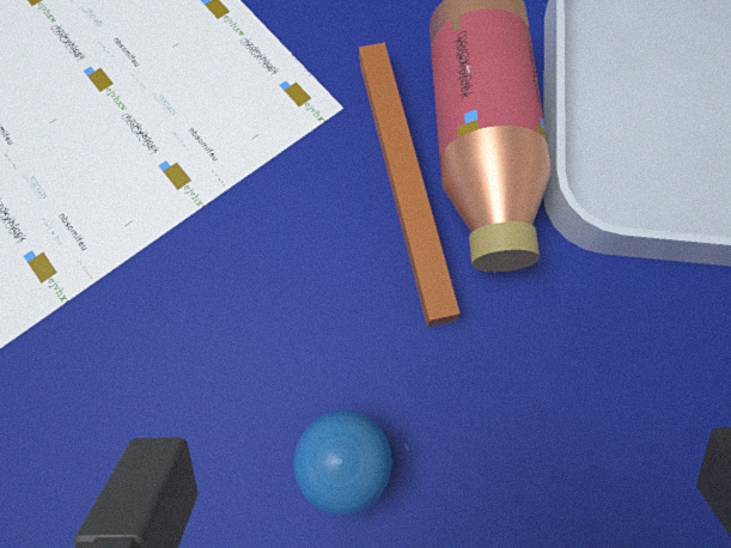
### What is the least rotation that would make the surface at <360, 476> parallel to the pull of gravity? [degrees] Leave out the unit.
60

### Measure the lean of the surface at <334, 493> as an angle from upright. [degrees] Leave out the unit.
54

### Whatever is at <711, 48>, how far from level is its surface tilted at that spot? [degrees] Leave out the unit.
0

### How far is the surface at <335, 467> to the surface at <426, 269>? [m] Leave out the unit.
0.097

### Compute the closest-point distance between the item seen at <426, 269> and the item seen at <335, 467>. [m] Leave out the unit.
0.051

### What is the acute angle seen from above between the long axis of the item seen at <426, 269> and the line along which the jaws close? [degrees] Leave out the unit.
78

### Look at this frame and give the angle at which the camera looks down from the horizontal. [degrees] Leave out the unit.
72

